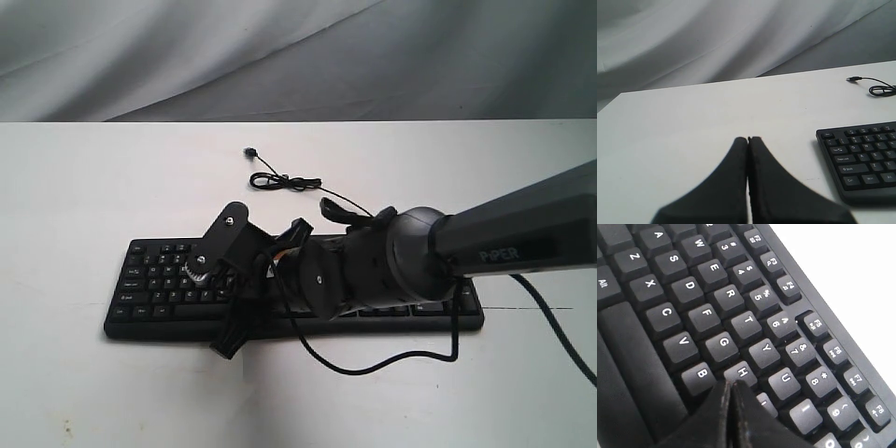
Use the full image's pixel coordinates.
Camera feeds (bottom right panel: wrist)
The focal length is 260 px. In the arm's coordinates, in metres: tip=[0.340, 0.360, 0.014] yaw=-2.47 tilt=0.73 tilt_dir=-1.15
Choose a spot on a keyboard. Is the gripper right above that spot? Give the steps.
Keyboard: pixel (690, 287)
Spot straight below the gripper: (727, 413)
Offset right in the picture ≈ -0.021 m
Offset up in the picture ≈ 0.068 m
Picture right, in the arm's axes = (cos(yaw), sin(yaw)) = (cos(-2.47), sin(-2.47)) = (-0.783, -0.622)
Picture up, in the arm's axes = (-sin(yaw), cos(yaw)) = (0.622, -0.783)
Move = offset right * picture right + offset up * picture up = -0.021 * (-0.783, -0.622) + 0.068 * (0.622, -0.783) = (0.059, -0.040) m
Goal = tip + move = (0.340, 0.360) + (0.059, -0.040) = (0.399, 0.320) m
Distance to move = sqrt(0.059^2 + (-0.040)^2) = 0.071 m
Lined up (within 0.02 m)? 0.071 >= 0.02, so no
